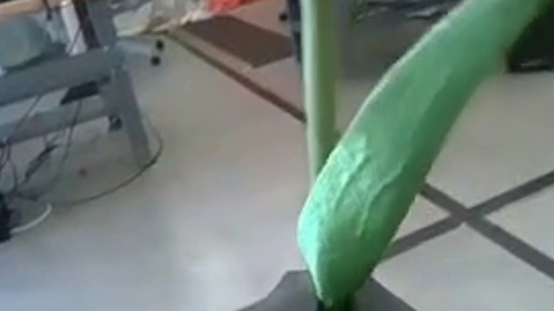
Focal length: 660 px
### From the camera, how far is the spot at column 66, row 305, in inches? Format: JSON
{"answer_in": 89.4}

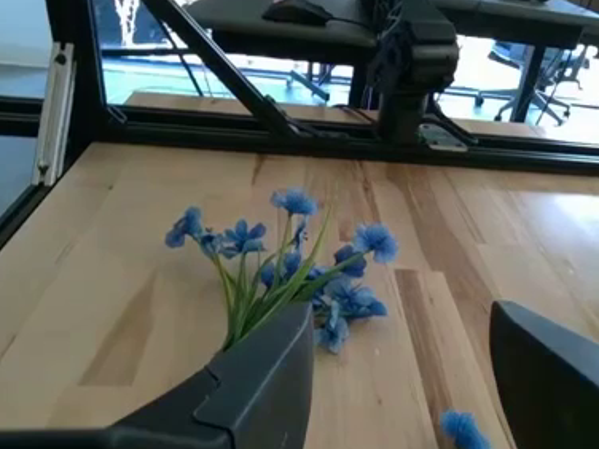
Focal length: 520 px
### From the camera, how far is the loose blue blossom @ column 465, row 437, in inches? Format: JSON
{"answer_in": 11.5}

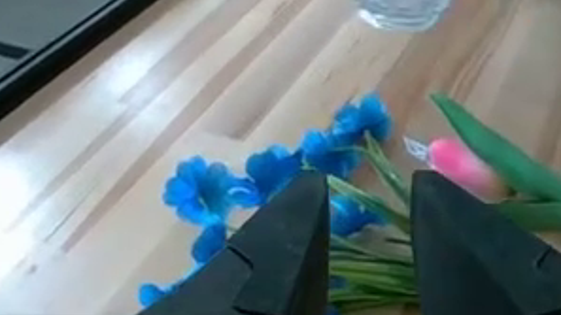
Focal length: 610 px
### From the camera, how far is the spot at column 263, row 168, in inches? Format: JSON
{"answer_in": 11.6}

